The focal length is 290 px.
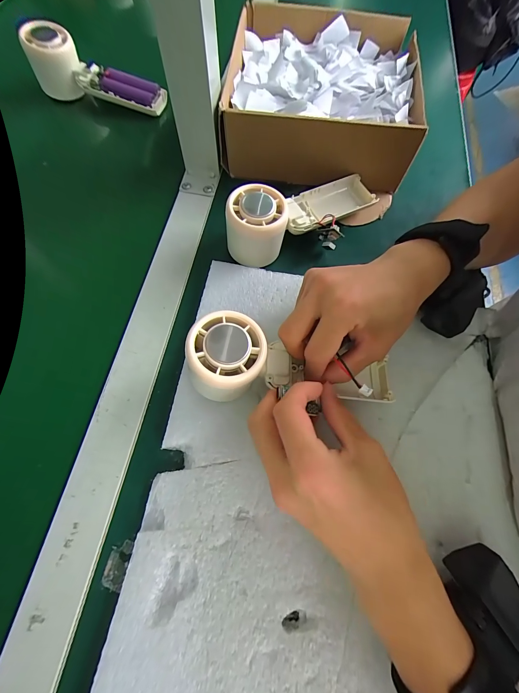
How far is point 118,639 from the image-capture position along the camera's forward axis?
0.602 feet

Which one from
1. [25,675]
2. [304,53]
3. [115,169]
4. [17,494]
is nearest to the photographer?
[25,675]

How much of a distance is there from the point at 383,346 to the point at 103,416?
22.8 centimetres

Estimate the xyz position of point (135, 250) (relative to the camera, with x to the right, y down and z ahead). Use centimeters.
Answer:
(-24.4, -18.8, 57.2)

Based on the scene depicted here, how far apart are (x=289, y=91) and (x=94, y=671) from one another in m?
0.512

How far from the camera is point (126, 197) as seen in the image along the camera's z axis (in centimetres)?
50.0

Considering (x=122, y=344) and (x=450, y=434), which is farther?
(x=122, y=344)

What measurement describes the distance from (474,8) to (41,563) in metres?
1.454

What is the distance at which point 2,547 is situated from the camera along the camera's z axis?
18.27 inches

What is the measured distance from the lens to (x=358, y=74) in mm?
322

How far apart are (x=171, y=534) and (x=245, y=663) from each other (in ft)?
0.288

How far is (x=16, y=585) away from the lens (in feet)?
1.439

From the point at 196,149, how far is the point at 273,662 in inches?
17.32

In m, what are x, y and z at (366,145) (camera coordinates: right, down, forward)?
(0.107, -0.200, 0.289)

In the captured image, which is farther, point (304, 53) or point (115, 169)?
point (115, 169)

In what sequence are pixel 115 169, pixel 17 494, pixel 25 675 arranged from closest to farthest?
pixel 25 675 → pixel 115 169 → pixel 17 494

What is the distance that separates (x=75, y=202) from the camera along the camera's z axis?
1.630 ft

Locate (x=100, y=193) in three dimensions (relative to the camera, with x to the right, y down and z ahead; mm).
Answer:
(-268, -258, 490)

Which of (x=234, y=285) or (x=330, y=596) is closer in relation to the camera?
(x=330, y=596)

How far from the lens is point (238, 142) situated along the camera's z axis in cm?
30.0

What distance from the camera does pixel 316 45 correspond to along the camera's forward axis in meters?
0.358

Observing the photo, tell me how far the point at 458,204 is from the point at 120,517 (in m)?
0.405

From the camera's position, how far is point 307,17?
360mm
